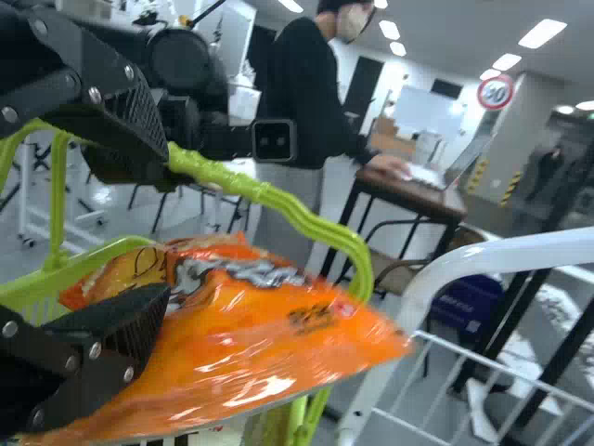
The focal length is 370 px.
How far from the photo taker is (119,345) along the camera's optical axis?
0.131 metres

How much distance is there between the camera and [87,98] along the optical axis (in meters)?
0.104

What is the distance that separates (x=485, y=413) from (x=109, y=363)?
2.036 m

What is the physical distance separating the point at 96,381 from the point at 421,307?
0.177m

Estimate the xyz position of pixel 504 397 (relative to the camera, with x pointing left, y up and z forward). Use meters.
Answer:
(-1.031, -0.896, 1.837)

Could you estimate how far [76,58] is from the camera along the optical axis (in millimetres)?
99

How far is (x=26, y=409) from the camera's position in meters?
0.099

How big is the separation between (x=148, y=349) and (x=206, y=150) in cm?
31.9

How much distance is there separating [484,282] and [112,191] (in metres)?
2.674

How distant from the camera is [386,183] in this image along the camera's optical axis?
1.109 metres

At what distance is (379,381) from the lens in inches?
9.72

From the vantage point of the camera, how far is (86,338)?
114mm

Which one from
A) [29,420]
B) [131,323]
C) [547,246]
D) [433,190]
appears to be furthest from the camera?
[433,190]

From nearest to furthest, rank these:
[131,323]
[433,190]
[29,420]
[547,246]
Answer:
[29,420], [131,323], [547,246], [433,190]

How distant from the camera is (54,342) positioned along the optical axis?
0.338 ft

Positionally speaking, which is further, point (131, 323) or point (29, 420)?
point (131, 323)

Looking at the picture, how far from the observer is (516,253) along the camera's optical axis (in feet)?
0.671

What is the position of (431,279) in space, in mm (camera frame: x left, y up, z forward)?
(-79, -35, 221)

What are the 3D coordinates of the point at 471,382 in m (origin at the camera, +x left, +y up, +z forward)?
(-0.868, -0.822, 1.843)

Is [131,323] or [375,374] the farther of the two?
[375,374]

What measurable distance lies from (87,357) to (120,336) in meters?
0.017
